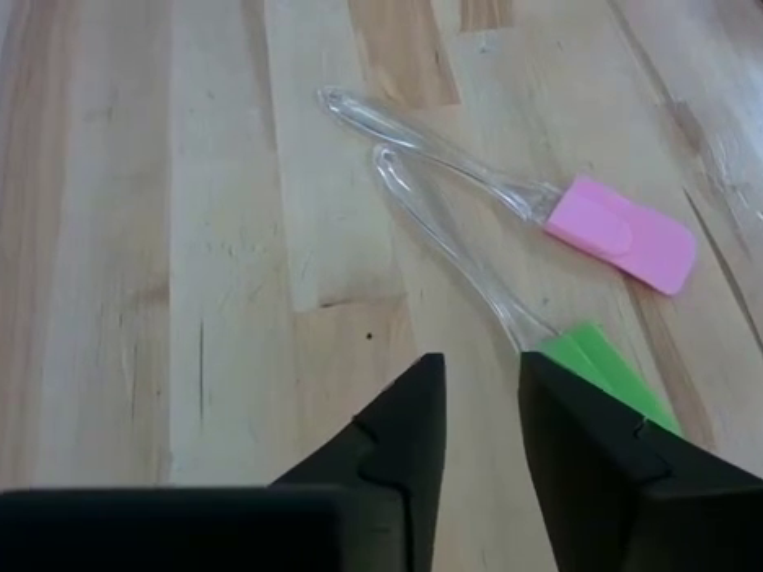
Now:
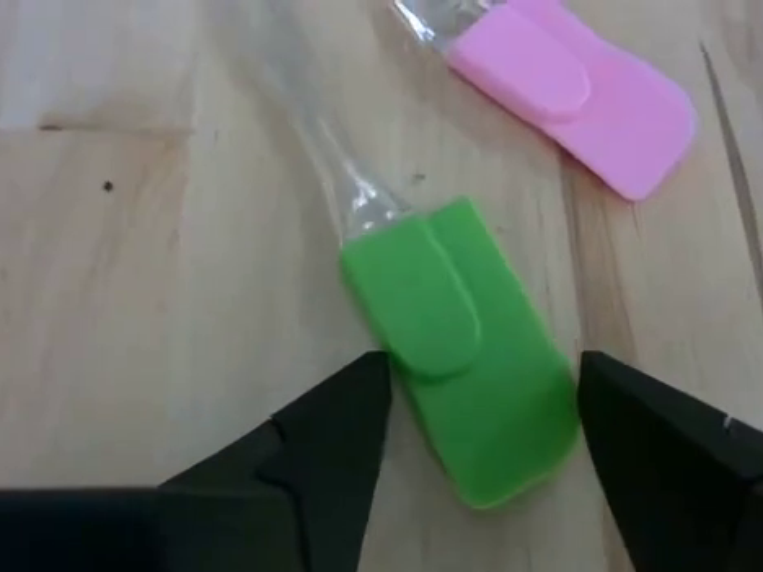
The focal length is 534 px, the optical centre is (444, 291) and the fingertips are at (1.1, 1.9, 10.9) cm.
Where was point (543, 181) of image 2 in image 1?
[617, 292]
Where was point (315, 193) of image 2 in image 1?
[496, 320]
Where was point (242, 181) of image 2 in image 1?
[449, 320]
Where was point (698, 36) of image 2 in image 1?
[682, 186]
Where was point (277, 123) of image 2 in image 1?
[457, 277]
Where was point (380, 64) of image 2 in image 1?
[504, 235]
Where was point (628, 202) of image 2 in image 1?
[668, 297]
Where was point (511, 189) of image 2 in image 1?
[599, 299]
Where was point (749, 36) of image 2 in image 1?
[709, 180]
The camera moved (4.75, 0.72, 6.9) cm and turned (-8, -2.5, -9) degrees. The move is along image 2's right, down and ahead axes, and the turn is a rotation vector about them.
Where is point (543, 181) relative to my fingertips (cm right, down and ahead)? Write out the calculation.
Match in image 1: (617, 292)
Lens distortion: small
With the camera's turn undone = (617, 292) rotated by (8, 2.5, 9) degrees = (648, 246)
Parallax in x = 648 - 543 = 105 px
Pixels from centre = 648 - 444 = 204 px
Depth = (focal length * move right - pixels from centre * move ahead) / parallax = (534 * 4.75 - 204 * 6.9) / 105 = (2536.5 - 1407.6) / 105 = 1128.9 / 105 = 10.8 cm
Right of the camera = (x - centre x) * depth / focal length = (543 - 444) * 10.8 / 534 = 2.0 cm
Down from the camera = (y - centre y) * depth / focal length = (181 - 291) * 10.8 / 534 = -2.2 cm
From the fingertips = (right, down, depth) - fingertips = (2.0, -2.2, 10.8) - (1.1, 1.9, 10.9) = (0.9, -4.1, -0.1) cm
Would the fingertips close on that exact spot? no
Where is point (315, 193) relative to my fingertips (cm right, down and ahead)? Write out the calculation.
Match in image 1: (496, 320)
Lens distortion: small
With the camera's turn undone = (496, 320) rotated by (8, 2.5, 9) degrees = (520, 255)
Parallax in x = 520 - 315 = 205 px
Pixels from centre = 520 - 444 = 76 px
Depth = (focal length * move right - pixels from centre * move ahead) / parallax = (534 * 4.75 - 76 * 6.9) / 205 = (2536.5 - 524.4) / 205 = 2012.1 / 205 = 9.8 cm
Right of the camera = (x - centre x) * depth / focal length = (315 - 444) * 9.8 / 534 = -2.4 cm
Down from the camera = (y - centre y) * depth / focal length = (193 - 291) * 9.8 / 534 = -1.8 cm
From the fingertips = (right, down, depth) - fingertips = (-2.4, -1.8, 9.8) - (1.1, 1.9, 10.9) = (-3.5, -3.7, -1.1) cm
Would the fingertips close on that exact spot? no
